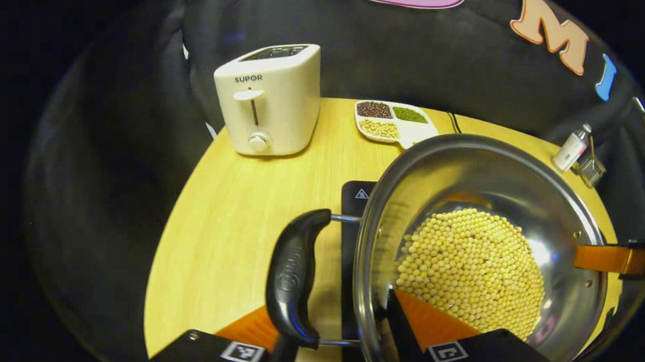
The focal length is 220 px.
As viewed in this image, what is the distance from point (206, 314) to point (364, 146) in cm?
34.1

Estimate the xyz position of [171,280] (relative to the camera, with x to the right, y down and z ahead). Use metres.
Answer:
(-0.181, 0.121, 0.182)

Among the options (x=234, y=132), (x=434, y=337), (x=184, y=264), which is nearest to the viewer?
(x=434, y=337)

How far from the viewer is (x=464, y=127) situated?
0.413m

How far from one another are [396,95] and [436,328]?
19.72 inches

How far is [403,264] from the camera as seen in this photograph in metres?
0.153

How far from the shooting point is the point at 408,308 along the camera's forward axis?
0.092 m

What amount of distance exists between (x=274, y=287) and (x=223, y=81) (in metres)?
0.275

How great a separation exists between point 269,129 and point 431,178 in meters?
0.220

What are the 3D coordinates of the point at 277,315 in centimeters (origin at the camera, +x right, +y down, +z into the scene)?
(-2.3, 7.0, 8.2)

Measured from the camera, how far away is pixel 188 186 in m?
0.287

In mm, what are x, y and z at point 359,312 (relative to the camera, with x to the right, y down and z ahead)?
(16, 71, 84)

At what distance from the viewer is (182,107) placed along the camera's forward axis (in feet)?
1.431

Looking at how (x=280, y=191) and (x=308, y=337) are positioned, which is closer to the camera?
(x=308, y=337)

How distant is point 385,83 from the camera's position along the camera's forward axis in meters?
0.429

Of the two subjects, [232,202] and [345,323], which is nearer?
[345,323]

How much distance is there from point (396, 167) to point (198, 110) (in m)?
0.562

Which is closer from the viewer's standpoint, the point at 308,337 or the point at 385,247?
the point at 308,337

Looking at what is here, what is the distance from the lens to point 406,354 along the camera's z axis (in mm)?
54

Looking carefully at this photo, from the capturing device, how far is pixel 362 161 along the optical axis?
31.7cm

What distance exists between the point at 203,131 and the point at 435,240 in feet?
2.000

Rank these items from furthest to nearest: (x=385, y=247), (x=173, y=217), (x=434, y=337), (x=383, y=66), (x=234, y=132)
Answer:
(x=383, y=66)
(x=234, y=132)
(x=173, y=217)
(x=385, y=247)
(x=434, y=337)

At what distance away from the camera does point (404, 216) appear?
16.2cm
